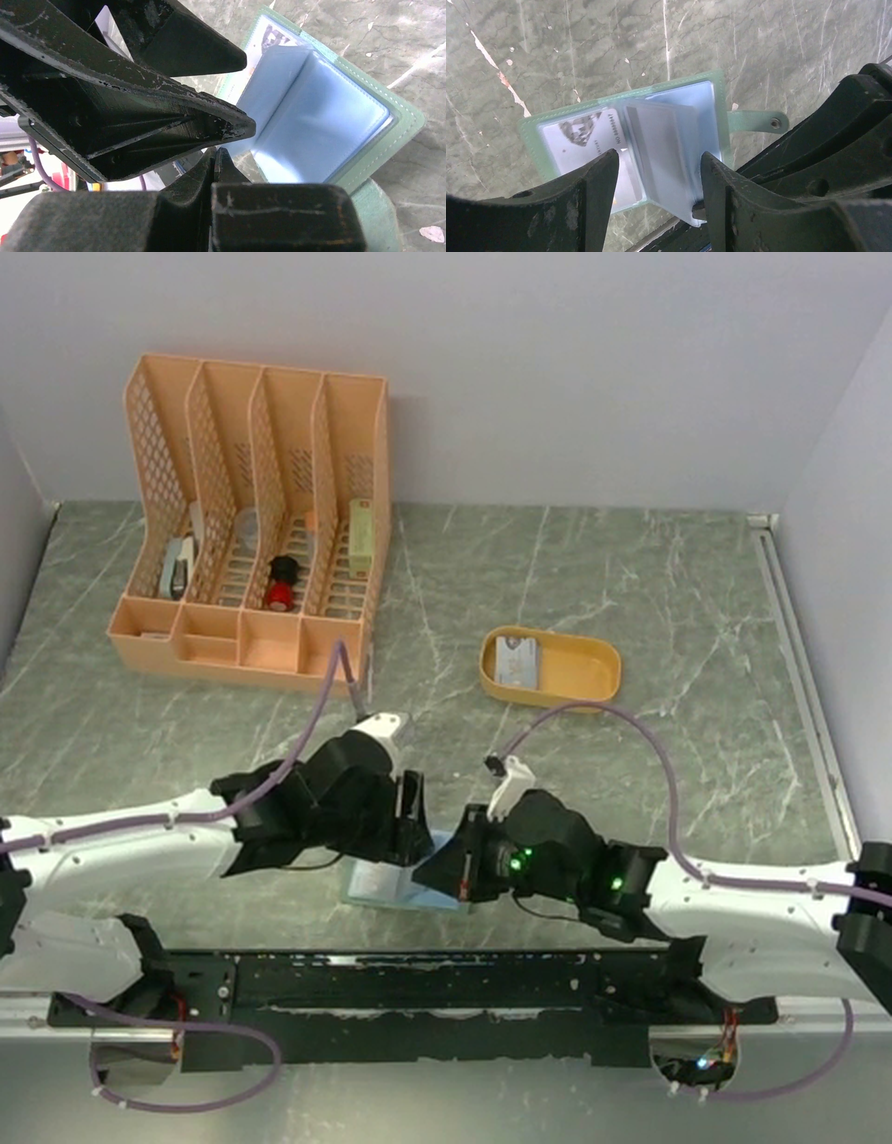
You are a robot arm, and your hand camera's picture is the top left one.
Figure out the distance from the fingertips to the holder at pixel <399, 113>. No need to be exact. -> 11 cm.
